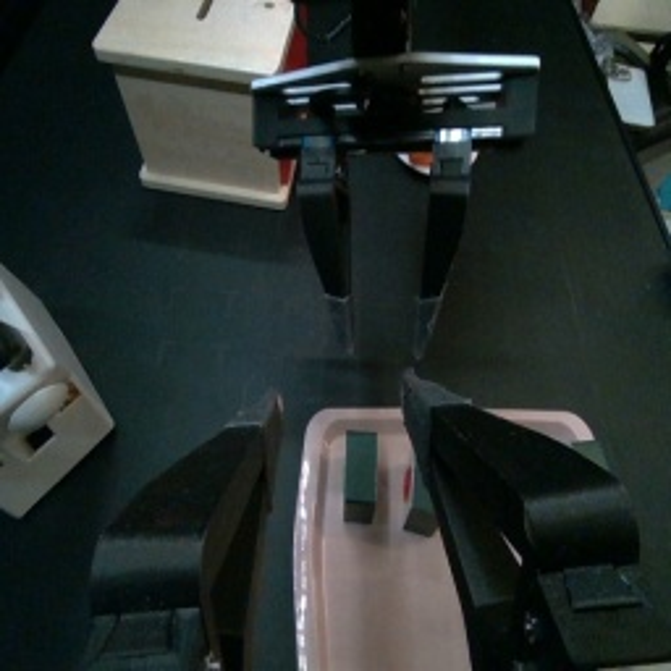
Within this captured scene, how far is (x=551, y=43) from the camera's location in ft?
1.622

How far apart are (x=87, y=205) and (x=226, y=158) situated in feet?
0.451

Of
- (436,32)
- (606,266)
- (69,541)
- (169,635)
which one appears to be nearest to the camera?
(169,635)

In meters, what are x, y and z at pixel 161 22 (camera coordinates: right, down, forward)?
(-0.138, -0.187, 0.319)

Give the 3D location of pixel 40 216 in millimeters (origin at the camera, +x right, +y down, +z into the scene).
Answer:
(-273, -85, 374)

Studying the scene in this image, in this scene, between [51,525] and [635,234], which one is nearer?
[51,525]

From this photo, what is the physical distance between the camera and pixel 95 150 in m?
0.410

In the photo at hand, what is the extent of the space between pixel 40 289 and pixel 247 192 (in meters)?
0.185

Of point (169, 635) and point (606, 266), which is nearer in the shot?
point (169, 635)

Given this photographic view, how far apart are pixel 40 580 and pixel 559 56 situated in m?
0.623

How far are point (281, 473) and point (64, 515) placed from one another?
145 millimetres

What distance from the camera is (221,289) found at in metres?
0.346

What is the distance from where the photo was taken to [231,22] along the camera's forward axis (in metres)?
0.316

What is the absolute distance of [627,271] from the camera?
35.9 centimetres

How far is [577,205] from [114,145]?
1.509 ft

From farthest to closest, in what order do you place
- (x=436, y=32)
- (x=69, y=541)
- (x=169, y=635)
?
(x=436, y=32) → (x=69, y=541) → (x=169, y=635)

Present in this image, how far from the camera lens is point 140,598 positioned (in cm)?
6.8

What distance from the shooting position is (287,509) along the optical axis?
10.82 inches

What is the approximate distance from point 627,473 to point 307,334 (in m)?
0.245

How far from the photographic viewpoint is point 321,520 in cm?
26.7

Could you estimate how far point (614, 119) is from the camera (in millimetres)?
442

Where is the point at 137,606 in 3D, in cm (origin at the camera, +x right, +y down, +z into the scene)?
(-3.3, 3.3, 6.8)
